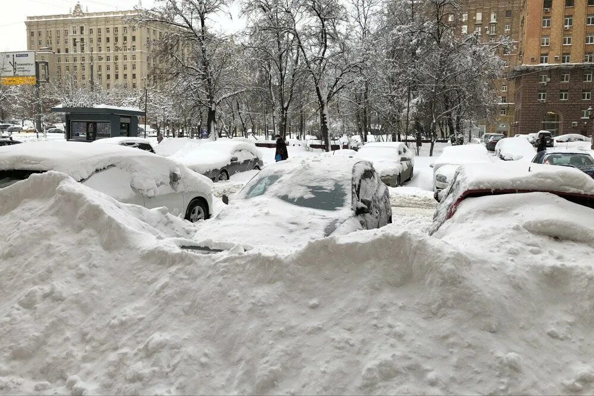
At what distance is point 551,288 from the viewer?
2.99 m

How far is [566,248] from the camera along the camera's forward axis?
3453 mm

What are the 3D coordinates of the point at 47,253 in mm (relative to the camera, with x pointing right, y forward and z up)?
(-1792, 3592, -401)

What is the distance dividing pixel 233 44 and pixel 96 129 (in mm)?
12001

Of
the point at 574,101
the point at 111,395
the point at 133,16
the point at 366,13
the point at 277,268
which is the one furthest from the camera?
the point at 574,101

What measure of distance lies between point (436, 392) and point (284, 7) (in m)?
32.6

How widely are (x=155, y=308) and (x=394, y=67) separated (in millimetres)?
34024

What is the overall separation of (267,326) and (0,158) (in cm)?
548

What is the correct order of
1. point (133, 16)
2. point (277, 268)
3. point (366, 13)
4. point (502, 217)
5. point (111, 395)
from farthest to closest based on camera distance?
1. point (366, 13)
2. point (133, 16)
3. point (502, 217)
4. point (277, 268)
5. point (111, 395)

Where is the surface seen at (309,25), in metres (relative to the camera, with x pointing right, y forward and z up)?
(0.78, 30.58, 10.54)

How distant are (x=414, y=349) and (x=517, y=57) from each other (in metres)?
86.0

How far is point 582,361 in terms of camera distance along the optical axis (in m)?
2.54

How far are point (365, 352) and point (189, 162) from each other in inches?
591

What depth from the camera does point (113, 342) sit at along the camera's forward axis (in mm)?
2865

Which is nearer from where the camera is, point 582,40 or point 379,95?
point 379,95

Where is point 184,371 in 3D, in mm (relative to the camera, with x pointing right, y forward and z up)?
(-583, 2588, -902)

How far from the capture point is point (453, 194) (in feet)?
17.7

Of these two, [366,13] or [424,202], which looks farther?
[366,13]

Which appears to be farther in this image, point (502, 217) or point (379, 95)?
point (379, 95)

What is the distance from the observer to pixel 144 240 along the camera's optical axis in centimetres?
366

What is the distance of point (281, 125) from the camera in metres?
35.7

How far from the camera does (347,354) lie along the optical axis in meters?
2.54

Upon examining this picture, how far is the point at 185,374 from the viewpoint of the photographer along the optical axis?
8.45ft
